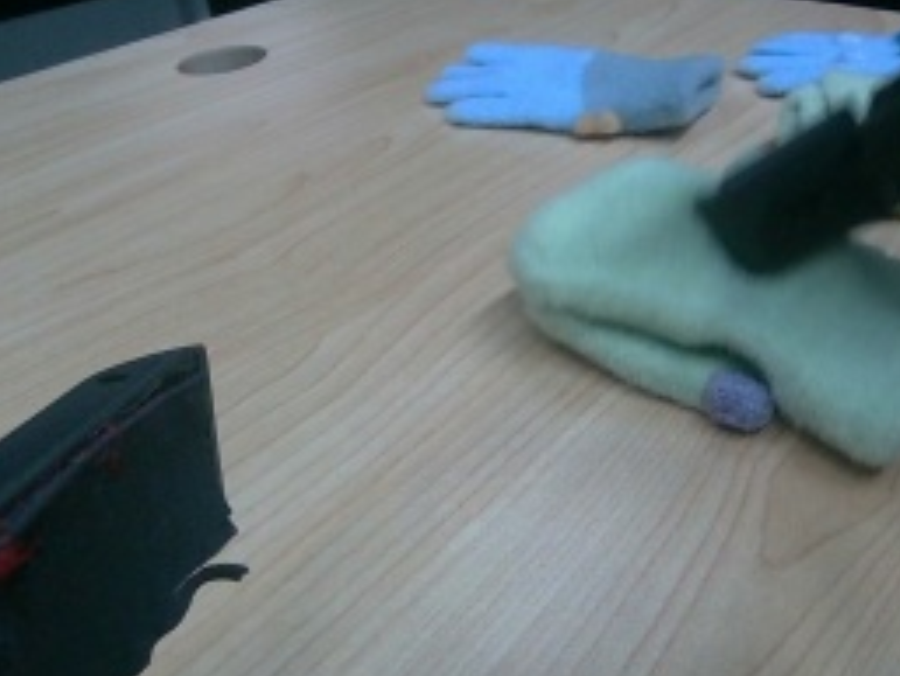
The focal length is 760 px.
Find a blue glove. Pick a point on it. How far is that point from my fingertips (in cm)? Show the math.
Where the fingertips would meet: pixel (579, 405), depth ≈ 11.4 cm
Blue glove: pixel (583, 92), depth ≈ 32.2 cm
Forward = object depth - fingertip depth = 32.2 - 11.4 = 20.8 cm
Right of the fingertips ≈ 1.9 cm
Down from the fingertips ≈ -11.8 cm
Total distance = sqrt(forward^2 + right^2 + down^2) = sqrt(20.8^2 + 1.9^2 + (-11.8)^2) = 24.0 cm
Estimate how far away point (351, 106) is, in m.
0.356
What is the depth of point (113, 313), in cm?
23.2
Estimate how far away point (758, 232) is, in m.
0.174
